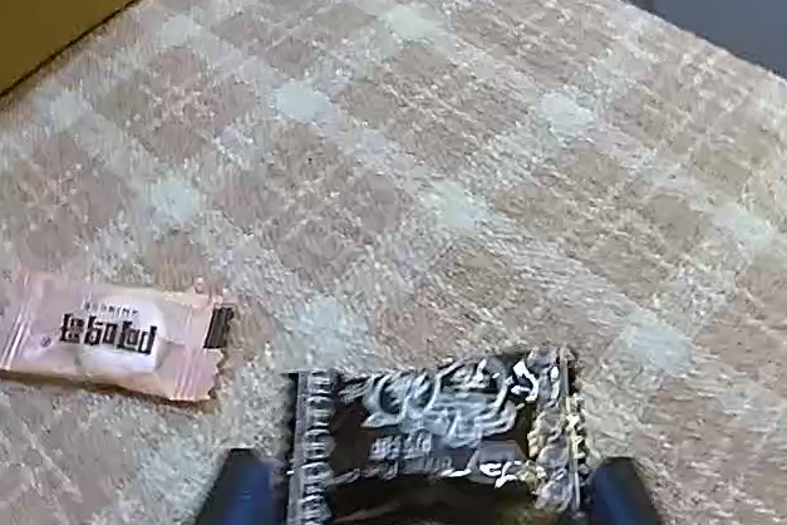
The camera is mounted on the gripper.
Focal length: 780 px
Q1. Pulling a string tight with the black packet at (480,445) as the anchor and the pink sachet at (152,342) as the far end, which way does it stretch in the image, left or right?
A1. Left.

Q2. Seen from the camera, does reaching the black packet at (480,445) from its left put the hand between the pink sachet at (152,342) and the black packet at (480,445)?
A2. Yes.

Q3. Viewed upside down, would the pink sachet at (152,342) look lower in the photo than the black packet at (480,445)?
A3. Yes.

